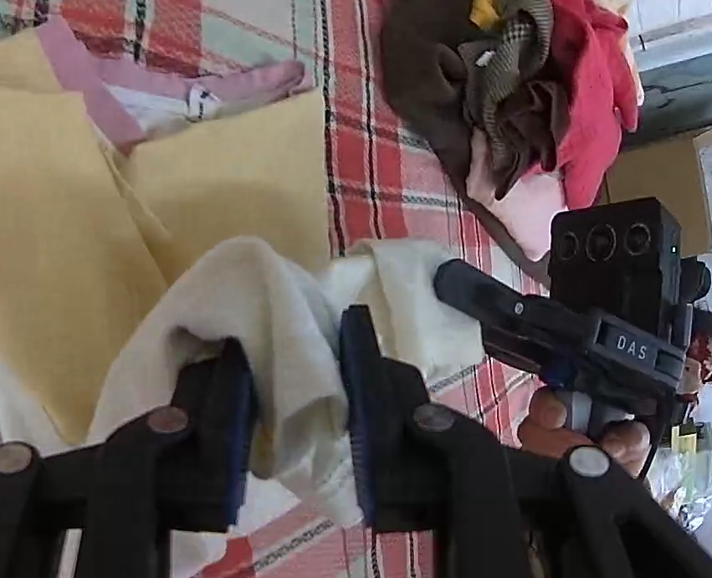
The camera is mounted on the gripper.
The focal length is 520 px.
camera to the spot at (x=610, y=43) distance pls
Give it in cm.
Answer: Estimated at 43.6 cm.
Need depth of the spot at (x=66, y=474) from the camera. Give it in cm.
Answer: Close to 6.7 cm.
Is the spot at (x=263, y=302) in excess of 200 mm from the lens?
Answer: no
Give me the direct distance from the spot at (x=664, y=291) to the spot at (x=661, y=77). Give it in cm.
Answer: Around 91.7 cm.
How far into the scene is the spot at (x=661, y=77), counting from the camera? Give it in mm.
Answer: The depth is 884 mm.
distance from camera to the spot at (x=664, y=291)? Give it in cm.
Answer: Close to 23.7 cm.
